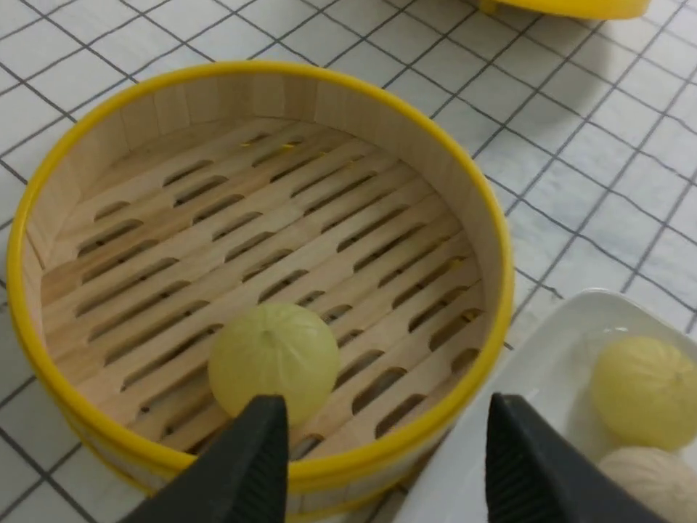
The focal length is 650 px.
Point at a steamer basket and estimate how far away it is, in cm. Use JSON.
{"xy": [255, 184], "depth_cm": 34.7}
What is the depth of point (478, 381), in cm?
26.8
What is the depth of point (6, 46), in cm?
42.8
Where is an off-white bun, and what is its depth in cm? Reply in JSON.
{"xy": [645, 469], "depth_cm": 28.1}
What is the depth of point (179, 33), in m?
0.460
